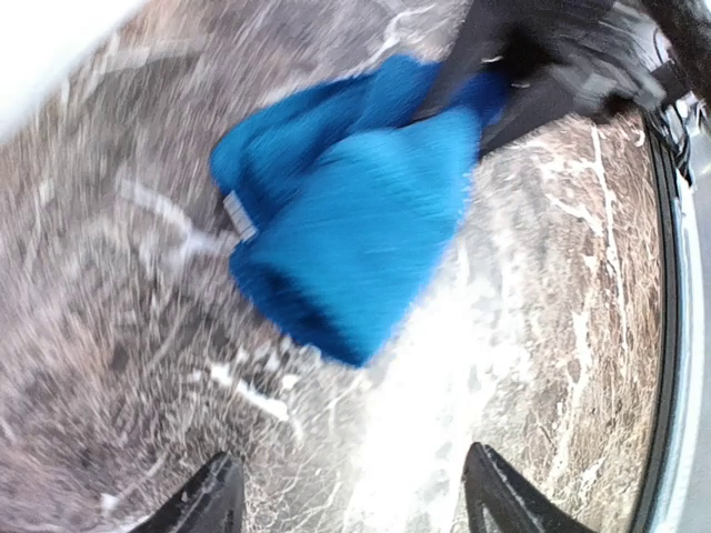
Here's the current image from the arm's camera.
The image puts the blue towel at (353, 194) at a depth of 0.120 m.
The gripper is lined up with the blue towel at (353, 194) once it moves 0.000 m to the left and 0.059 m up.
